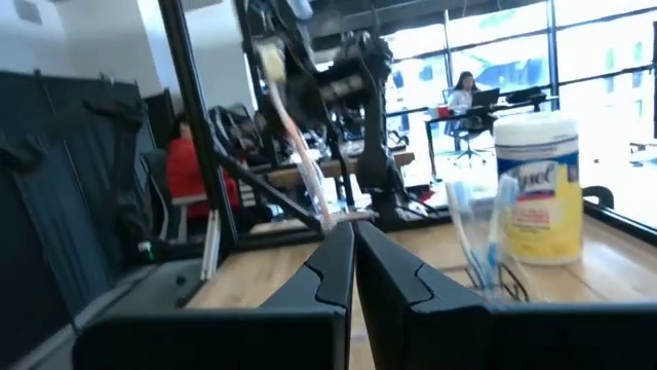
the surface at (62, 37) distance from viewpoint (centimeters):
311
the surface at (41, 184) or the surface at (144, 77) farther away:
surface at (144, 77)
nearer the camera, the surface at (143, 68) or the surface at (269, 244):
surface at (269, 244)
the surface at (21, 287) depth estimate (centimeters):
200
